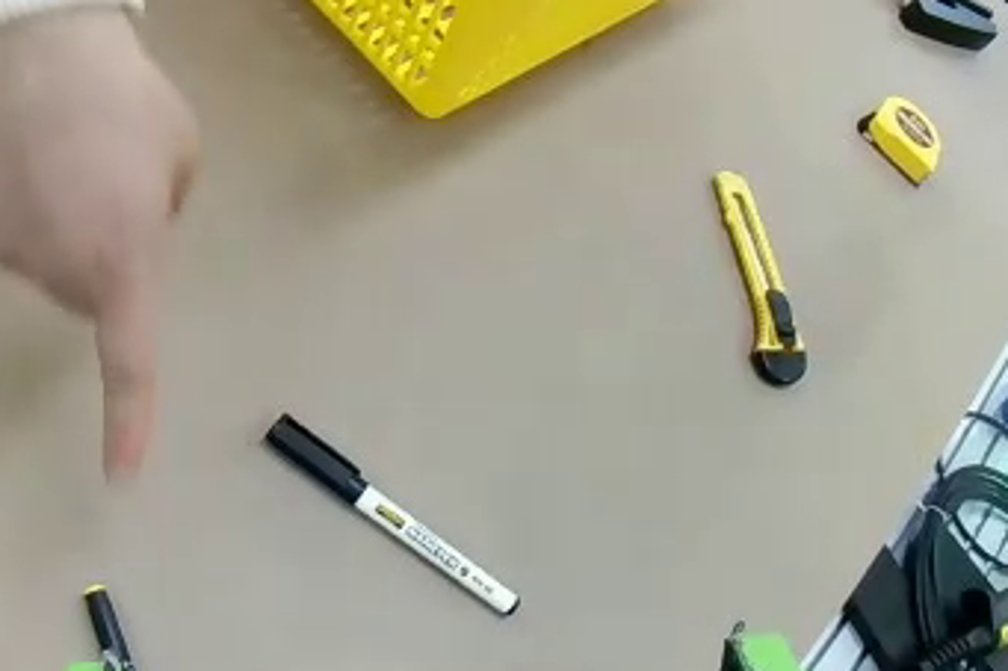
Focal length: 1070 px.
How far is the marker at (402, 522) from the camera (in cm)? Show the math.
True size ~ 13.7 cm
Edge pixels: (272, 425), (516, 608)
Size in pixels = sqrt((516 - 272)**2 + (608 - 425)**2) = 305 px
Depth = focal length * true size / size in pixels = 1070 * 13.7 / 305 = 48.1 cm
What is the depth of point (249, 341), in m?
0.50
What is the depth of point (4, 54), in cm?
34.5
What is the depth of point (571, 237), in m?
0.59
